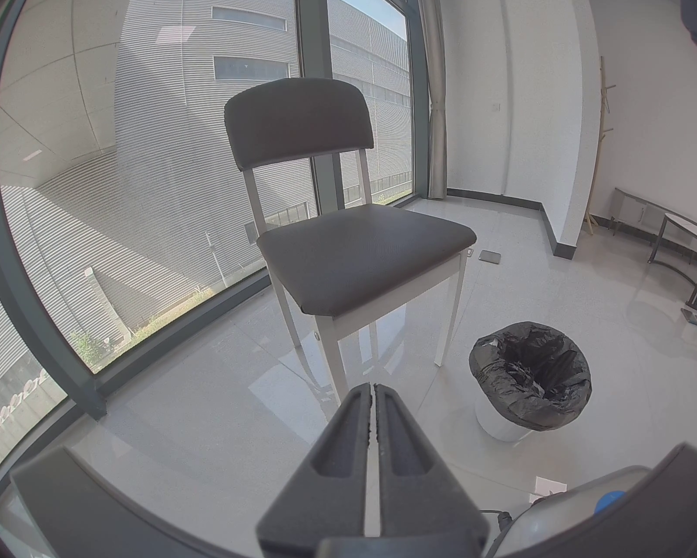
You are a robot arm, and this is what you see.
true distance pixel [444, 150] to pixel [190, 270]: 2.45 m
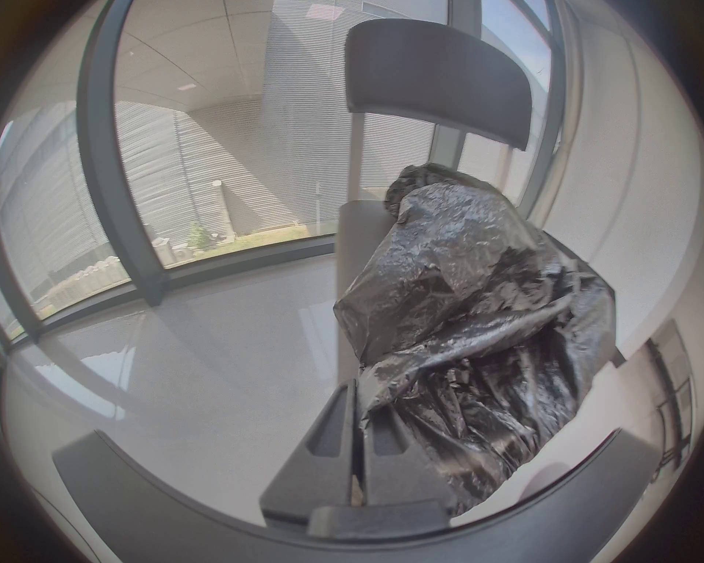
true distance pixel [302, 288] to pixel [212, 129]: 0.73 m
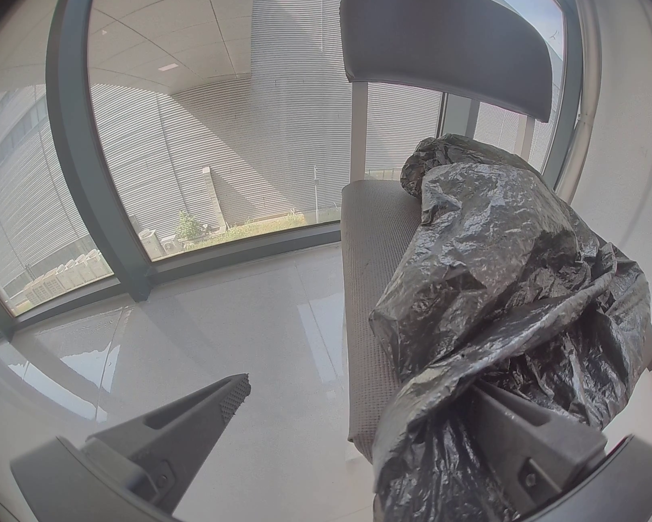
true distance pixel [467, 128] to pixel [306, 134]: 0.70 m
